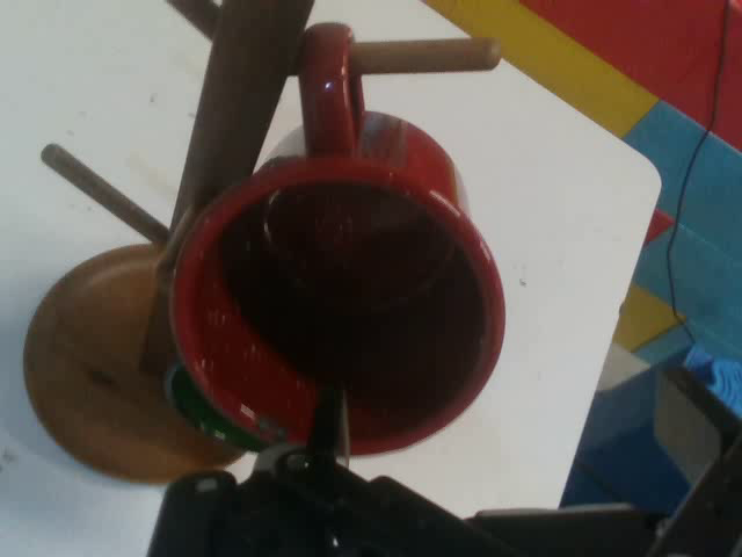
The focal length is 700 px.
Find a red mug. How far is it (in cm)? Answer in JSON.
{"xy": [341, 269], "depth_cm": 29.7}
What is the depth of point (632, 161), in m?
0.690
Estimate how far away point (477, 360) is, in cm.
22.6
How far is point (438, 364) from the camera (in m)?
0.255
